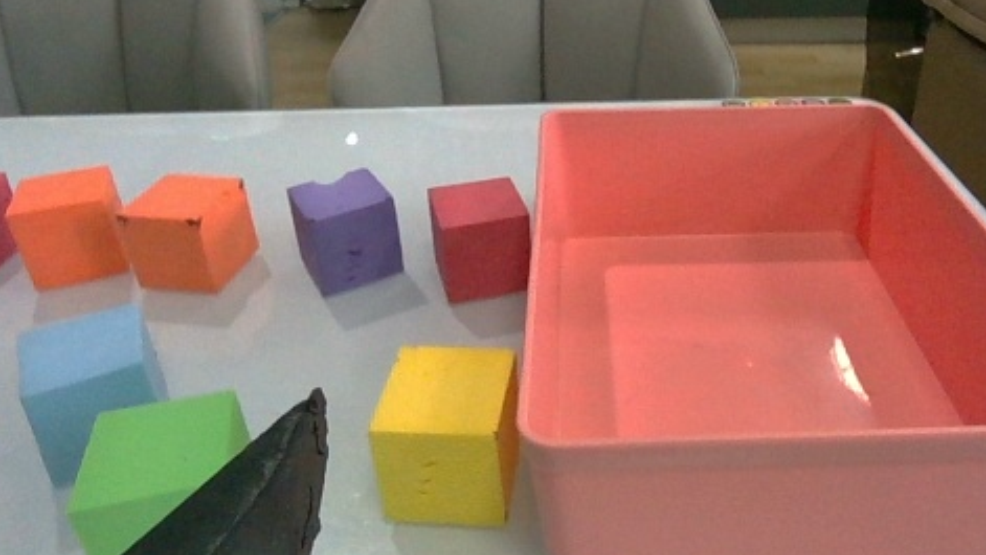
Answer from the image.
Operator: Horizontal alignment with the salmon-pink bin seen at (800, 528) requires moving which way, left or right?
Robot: The answer is right.
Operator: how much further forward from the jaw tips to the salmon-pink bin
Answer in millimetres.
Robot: 161 mm from the fingertips.
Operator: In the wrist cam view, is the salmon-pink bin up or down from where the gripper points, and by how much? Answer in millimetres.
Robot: It's 214 mm down.
